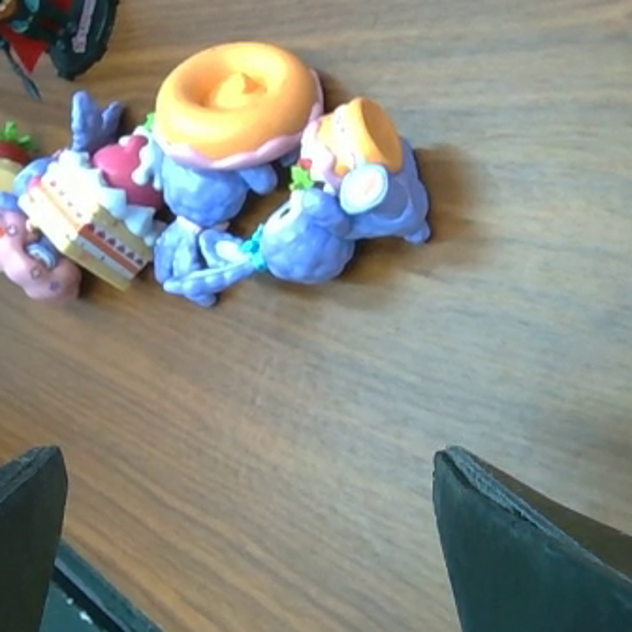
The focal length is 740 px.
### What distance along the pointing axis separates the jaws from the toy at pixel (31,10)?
28.5 centimetres.

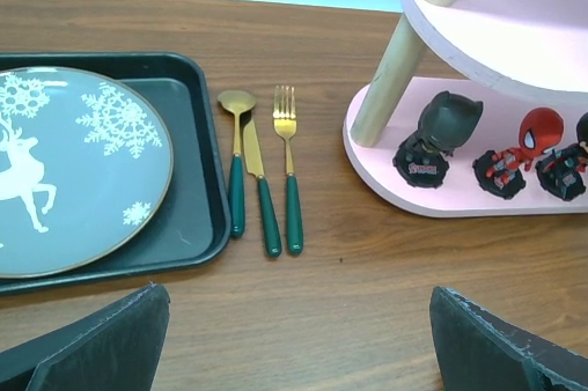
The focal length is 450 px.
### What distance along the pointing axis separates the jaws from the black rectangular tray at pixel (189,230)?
18.0 centimetres.

